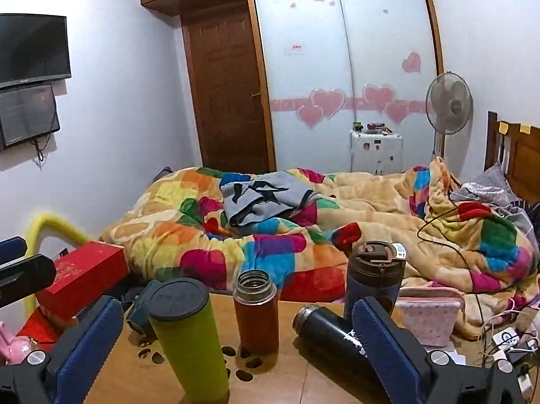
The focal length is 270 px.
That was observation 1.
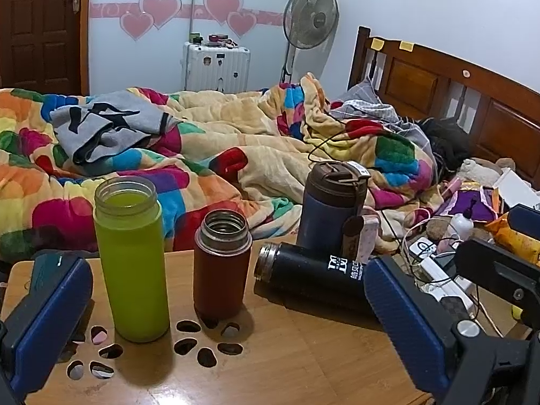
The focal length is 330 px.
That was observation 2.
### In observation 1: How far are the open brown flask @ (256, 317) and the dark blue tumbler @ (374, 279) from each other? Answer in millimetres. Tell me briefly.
About 163 mm apart.

